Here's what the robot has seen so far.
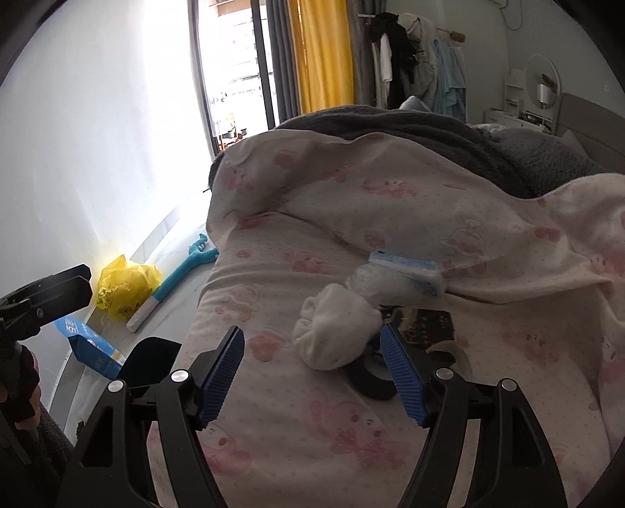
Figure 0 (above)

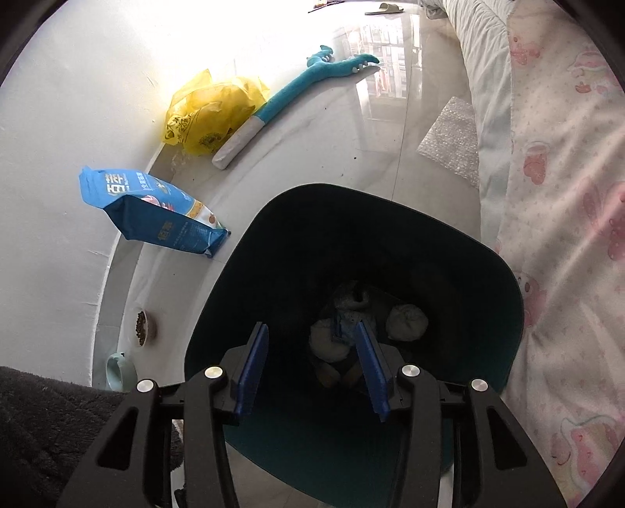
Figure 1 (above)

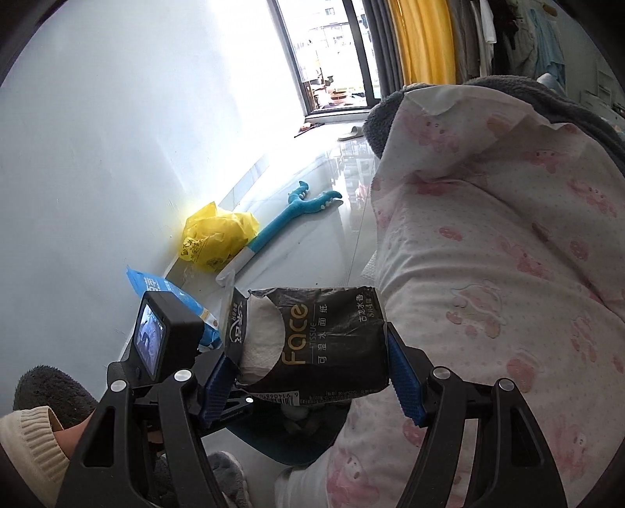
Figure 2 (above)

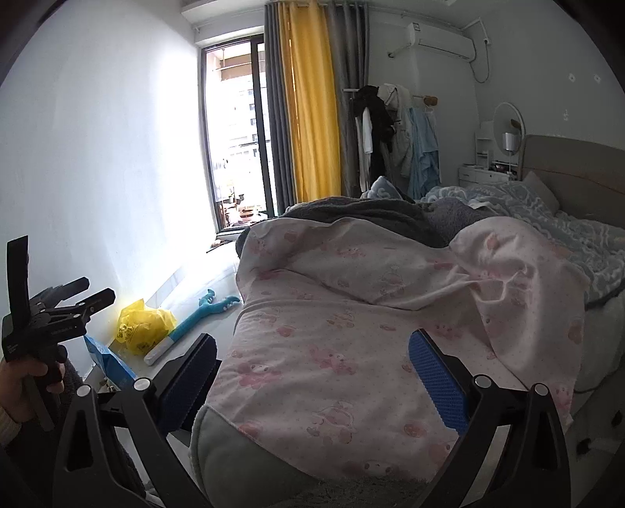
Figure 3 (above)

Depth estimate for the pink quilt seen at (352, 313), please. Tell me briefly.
Estimated at 432 mm.
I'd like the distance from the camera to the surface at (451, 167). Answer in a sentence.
It's roughly 2100 mm from the lens.
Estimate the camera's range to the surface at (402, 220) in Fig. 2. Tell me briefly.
Roughly 280 mm.
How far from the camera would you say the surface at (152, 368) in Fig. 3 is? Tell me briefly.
825 mm from the camera.
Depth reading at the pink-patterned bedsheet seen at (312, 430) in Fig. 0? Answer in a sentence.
That's 131 mm.
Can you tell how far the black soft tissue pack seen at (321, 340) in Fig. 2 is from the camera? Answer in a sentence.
The depth is 99 mm.
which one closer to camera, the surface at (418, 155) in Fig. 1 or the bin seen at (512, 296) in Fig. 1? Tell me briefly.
Going with the bin seen at (512, 296) in Fig. 1.
